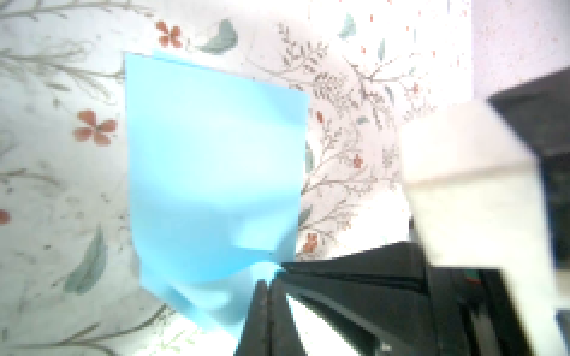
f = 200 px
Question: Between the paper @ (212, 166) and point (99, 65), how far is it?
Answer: approximately 0.063 meters

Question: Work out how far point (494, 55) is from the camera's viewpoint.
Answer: approximately 0.436 meters

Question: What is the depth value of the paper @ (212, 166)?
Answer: approximately 0.112 meters

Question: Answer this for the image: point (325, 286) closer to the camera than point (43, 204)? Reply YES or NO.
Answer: NO

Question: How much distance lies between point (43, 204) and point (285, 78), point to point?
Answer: approximately 0.140 meters

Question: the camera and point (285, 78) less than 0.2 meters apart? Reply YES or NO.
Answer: YES

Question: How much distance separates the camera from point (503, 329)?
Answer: approximately 0.074 meters

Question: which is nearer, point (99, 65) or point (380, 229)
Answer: point (99, 65)

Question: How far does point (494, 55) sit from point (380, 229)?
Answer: approximately 0.523 meters

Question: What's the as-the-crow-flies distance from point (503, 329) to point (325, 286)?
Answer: approximately 0.066 meters

